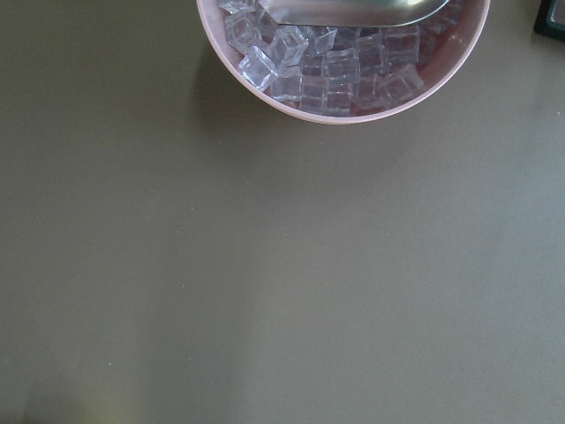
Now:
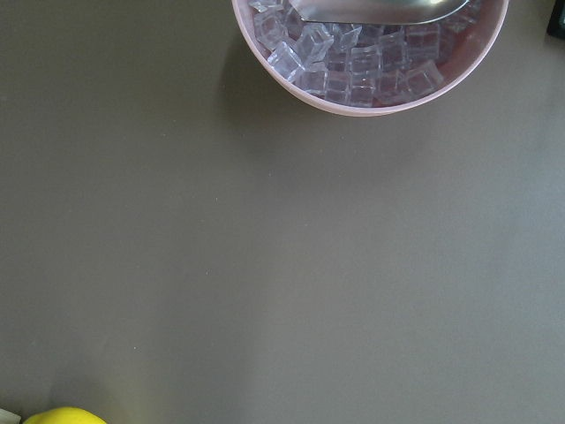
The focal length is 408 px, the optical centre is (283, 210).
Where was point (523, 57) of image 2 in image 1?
[509, 57]
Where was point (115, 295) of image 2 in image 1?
[89, 310]
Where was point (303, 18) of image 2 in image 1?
[275, 20]
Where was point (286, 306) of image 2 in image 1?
[266, 318]
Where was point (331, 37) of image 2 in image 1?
[305, 40]
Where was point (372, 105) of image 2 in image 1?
[350, 111]
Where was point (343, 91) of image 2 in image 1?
[319, 97]
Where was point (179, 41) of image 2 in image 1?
[151, 44]
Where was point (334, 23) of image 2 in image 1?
[308, 26]
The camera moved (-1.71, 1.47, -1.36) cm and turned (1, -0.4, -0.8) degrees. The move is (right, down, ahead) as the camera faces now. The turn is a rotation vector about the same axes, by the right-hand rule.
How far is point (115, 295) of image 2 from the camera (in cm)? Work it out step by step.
In image 1: (89, 310)
Lens distortion: small
With the camera's turn undone = (89, 310) rotated by (-1, 0.4, 0.8) degrees = (90, 315)
Parallax in x = 90 - 115 = -25 px
Pixels from centre = 90 - 283 = -193 px
Depth = (focal length * move right - pixels from centre * move ahead) / parallax = (408 * (-1.71) - (-193) * (-1.36)) / (-25) = (-697.68 - 262.48) / (-25) = -960.16 / (-25) = 38.4 cm
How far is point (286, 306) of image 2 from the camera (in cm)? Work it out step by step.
In image 1: (266, 318)
Lens distortion: small
With the camera's turn undone = (266, 318) rotated by (-1, 0.4, 0.8) degrees = (267, 325)
Parallax in x = 267 - 286 = -19 px
Pixels from centre = 267 - 283 = -16 px
Depth = (focal length * move right - pixels from centre * move ahead) / parallax = (408 * (-1.71) - (-16) * (-1.36)) / (-19) = (-697.68 - 21.76) / (-19) = -719.44 / (-19) = 37.9 cm
